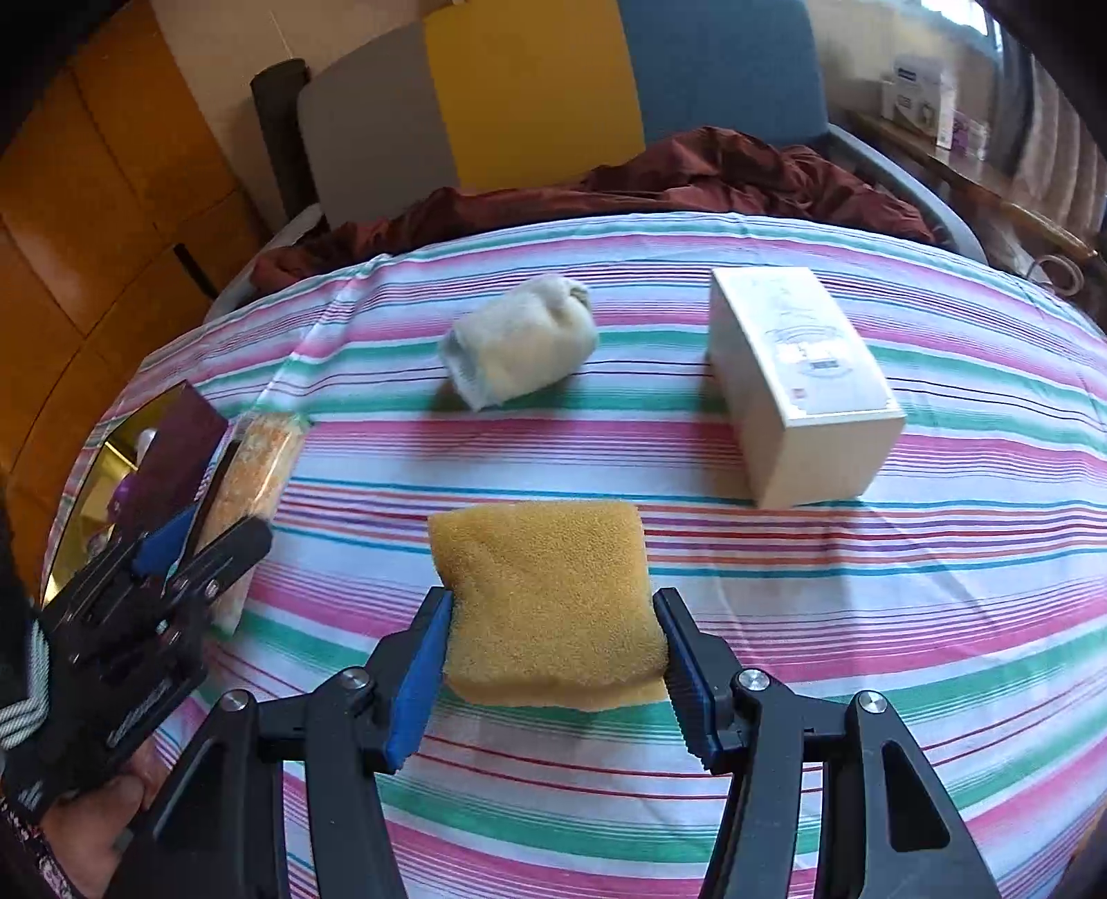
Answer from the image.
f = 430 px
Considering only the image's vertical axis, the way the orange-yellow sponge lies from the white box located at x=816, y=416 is down.
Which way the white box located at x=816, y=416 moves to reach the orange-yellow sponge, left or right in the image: left.
